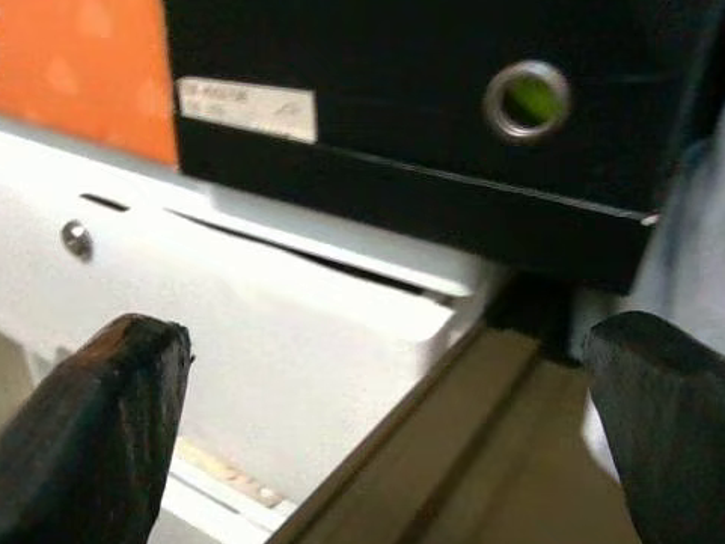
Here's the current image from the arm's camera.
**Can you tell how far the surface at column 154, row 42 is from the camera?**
The surface at column 154, row 42 sits 0.271 meters from the camera.

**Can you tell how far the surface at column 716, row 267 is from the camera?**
The surface at column 716, row 267 sits 0.200 meters from the camera.

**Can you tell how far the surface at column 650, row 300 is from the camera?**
The surface at column 650, row 300 sits 0.223 meters from the camera.

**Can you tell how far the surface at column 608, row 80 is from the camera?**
The surface at column 608, row 80 sits 0.187 meters from the camera.

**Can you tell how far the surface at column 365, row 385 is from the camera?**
The surface at column 365, row 385 sits 0.287 meters from the camera.

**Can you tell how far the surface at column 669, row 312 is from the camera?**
The surface at column 669, row 312 sits 0.216 meters from the camera.

